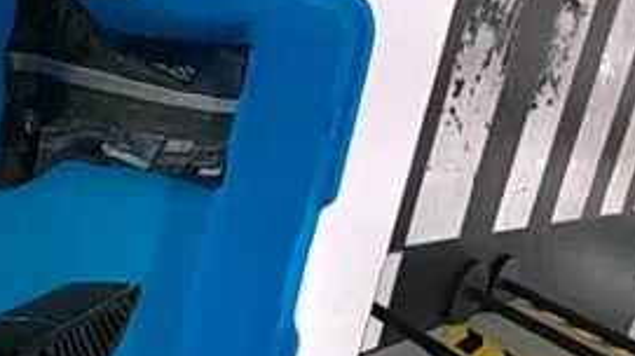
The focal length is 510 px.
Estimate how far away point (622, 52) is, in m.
3.045
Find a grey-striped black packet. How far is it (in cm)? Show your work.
Position in the image: (120, 99)
Edge pixels: (7, 83), (234, 120)
Span in pixels = √((234 − 7)² + (120 − 83)²) = 230 px
Actual span ≈ 10.4 cm
Distance = focal length × actual span / span in pixels = 510 × 10.4 / 230 = 23.1 cm
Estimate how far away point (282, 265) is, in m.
0.300
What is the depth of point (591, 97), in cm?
290.0
